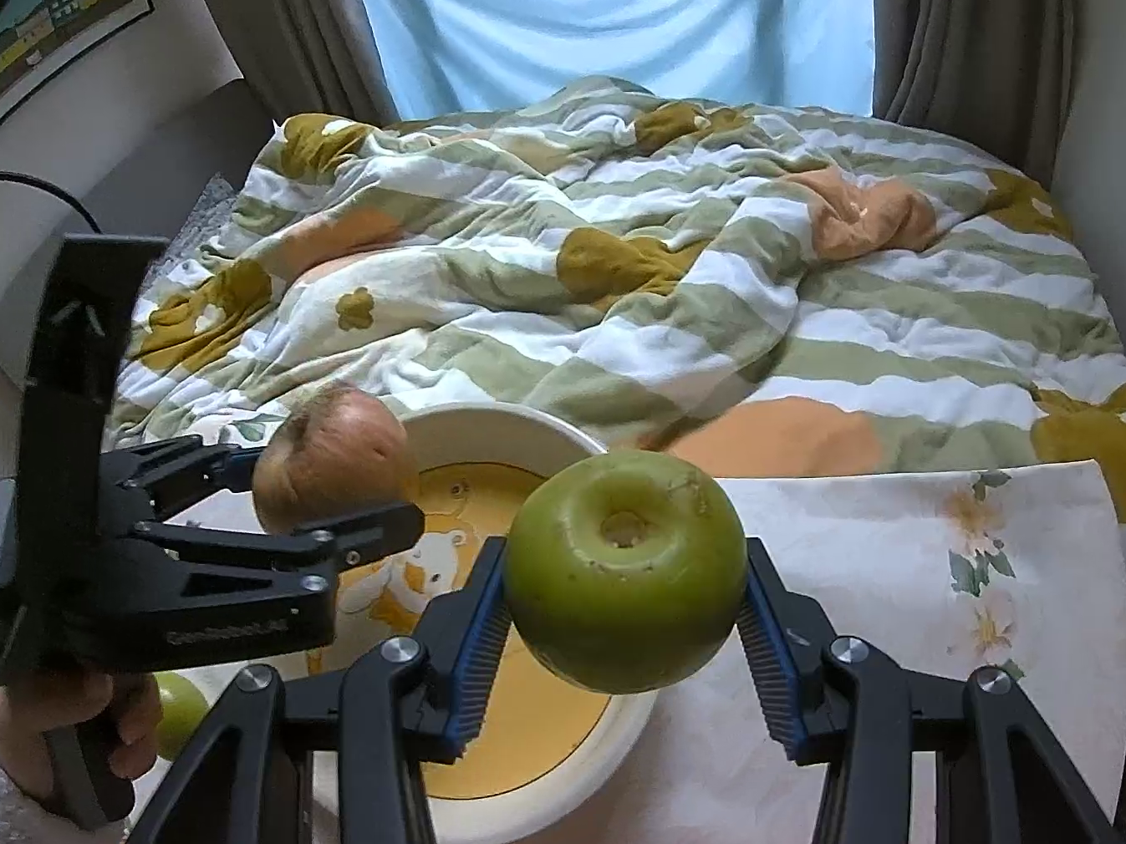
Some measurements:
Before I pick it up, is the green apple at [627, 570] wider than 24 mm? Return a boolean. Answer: True
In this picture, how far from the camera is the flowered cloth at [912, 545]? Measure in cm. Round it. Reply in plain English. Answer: Along the camera's viewing axis, the flowered cloth at [912, 545] is 20 cm out.
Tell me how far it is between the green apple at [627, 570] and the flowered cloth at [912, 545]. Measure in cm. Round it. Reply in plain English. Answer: The straight-line distance between the green apple at [627, 570] and the flowered cloth at [912, 545] is 18 cm.
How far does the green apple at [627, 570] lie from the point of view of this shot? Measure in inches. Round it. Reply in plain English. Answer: The green apple at [627, 570] lies at roughly 4 in from the camera.
